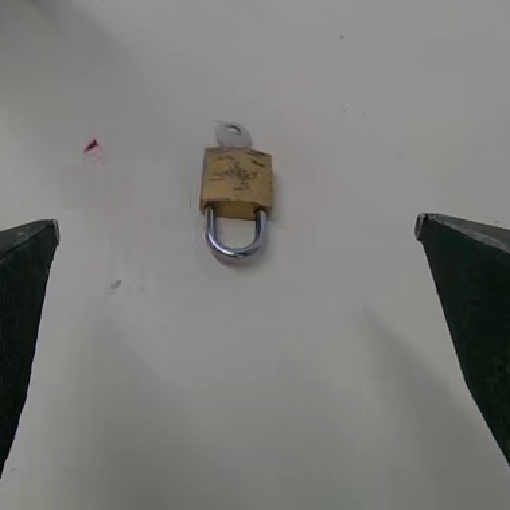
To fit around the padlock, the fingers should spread 0.9in.
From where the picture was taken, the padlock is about 6.9in away.
